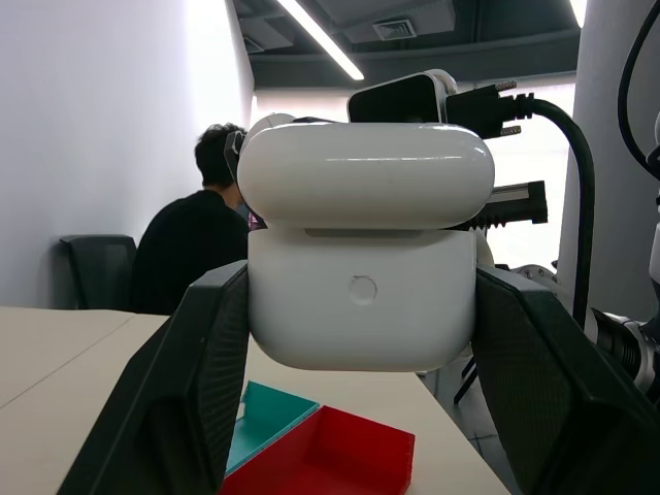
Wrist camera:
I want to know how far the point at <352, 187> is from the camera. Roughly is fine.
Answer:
Around 77 mm.
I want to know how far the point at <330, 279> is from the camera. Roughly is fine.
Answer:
Around 87 mm.
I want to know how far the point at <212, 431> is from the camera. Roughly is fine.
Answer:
Around 67 mm.
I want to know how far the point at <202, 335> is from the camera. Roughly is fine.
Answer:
Around 67 mm.
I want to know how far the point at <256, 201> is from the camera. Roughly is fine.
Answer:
Around 82 mm.
